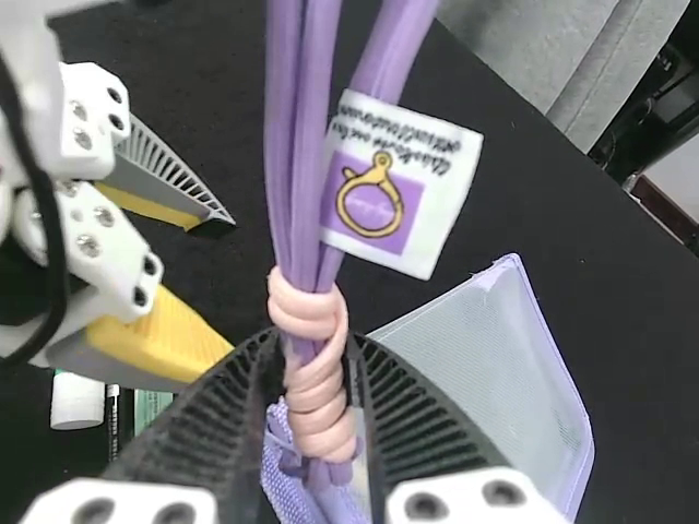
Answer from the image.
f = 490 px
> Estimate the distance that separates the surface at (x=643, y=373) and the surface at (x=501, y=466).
0.311 meters
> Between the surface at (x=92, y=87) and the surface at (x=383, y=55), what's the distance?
0.091 meters
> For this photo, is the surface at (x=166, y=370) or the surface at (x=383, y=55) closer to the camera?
The surface at (x=383, y=55)
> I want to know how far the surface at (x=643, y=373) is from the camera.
0.332 meters
